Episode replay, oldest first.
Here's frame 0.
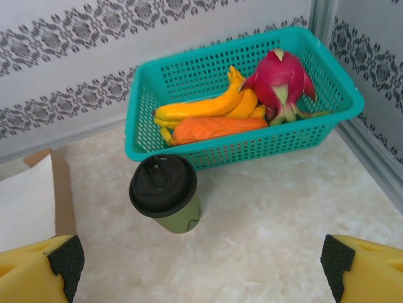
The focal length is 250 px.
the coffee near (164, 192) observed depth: 29 cm
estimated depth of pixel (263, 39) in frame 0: 49 cm
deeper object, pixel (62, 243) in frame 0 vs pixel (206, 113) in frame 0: pixel (206, 113) in frame 0
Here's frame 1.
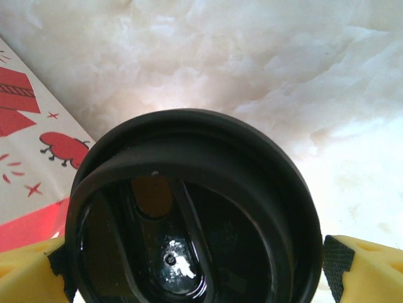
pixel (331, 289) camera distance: 9 cm
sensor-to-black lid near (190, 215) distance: 8 cm
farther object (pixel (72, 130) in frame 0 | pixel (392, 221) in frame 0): pixel (72, 130) in frame 0
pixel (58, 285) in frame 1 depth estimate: 8 cm
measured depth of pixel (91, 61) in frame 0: 49 cm
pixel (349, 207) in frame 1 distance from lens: 17 cm
